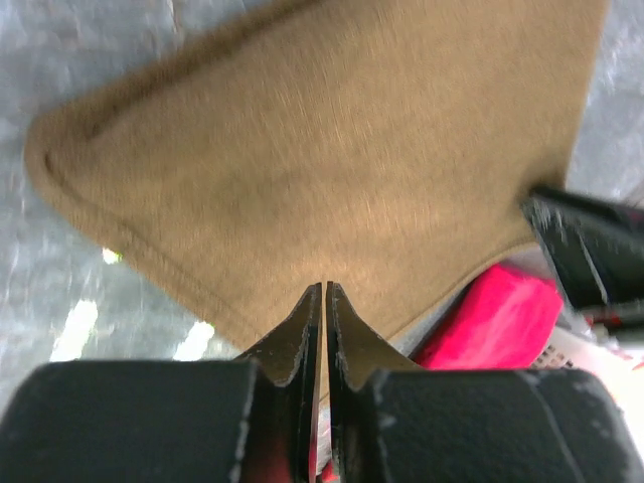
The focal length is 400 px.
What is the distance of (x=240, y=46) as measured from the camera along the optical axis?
0.407 ft

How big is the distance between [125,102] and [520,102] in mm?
185

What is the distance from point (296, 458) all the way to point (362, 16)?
13.4cm

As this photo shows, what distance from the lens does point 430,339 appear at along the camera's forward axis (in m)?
0.344

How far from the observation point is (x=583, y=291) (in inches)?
9.80

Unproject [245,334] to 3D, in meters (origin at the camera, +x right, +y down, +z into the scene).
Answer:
(-0.043, 0.048, 0.207)

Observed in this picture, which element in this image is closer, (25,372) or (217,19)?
(217,19)

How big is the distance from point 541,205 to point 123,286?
0.241 metres

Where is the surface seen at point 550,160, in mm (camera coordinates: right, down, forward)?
(146, -54, 255)

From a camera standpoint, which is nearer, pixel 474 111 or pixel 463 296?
pixel 474 111

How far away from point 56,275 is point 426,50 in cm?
15.9

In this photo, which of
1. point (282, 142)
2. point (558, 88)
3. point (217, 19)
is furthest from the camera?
point (558, 88)

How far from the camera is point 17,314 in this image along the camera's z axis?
0.450 feet

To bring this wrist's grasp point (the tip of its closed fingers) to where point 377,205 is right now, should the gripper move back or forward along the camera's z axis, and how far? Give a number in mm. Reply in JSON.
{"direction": "forward", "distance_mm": 48}

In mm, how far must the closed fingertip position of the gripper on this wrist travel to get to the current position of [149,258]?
68

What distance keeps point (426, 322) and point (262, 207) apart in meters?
0.214

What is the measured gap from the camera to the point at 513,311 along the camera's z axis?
0.347 metres

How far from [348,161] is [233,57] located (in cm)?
6.4

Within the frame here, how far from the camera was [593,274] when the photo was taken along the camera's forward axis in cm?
24.0

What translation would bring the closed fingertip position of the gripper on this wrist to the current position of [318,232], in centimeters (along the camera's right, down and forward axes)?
(-0.3, -2.3, 3.9)

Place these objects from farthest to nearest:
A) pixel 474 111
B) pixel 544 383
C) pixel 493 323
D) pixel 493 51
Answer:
pixel 493 323 > pixel 474 111 > pixel 493 51 > pixel 544 383

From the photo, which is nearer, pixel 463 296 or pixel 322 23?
pixel 322 23

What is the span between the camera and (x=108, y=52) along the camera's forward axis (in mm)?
107

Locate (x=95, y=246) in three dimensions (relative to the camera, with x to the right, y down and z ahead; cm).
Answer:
(-8.2, 0.1, 13.8)

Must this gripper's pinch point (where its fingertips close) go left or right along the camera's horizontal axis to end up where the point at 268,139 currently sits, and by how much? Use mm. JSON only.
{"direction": "left", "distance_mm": 20}

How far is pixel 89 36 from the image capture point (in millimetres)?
103

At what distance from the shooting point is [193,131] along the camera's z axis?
0.413 ft
